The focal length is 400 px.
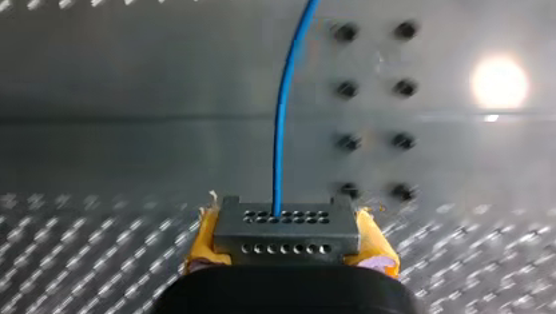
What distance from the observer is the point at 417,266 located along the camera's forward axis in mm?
243

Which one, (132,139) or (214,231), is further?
(132,139)

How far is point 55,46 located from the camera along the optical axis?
0.242 meters

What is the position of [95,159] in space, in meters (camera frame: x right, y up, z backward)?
(-0.115, -0.002, -0.255)

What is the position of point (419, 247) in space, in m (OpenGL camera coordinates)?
(0.084, -0.054, -0.240)

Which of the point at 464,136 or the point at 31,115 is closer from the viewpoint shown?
the point at 464,136

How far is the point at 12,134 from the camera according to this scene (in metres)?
0.259

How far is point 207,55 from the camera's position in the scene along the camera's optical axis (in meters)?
0.231

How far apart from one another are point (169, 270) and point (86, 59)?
0.142m

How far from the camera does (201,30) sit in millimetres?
228

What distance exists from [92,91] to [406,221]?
0.203 meters

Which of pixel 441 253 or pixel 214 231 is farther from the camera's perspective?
pixel 441 253

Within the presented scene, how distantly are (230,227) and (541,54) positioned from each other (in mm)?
188

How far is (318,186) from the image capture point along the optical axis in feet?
0.786

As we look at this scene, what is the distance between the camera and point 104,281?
276mm

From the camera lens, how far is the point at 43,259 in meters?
0.278

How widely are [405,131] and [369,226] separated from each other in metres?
0.109
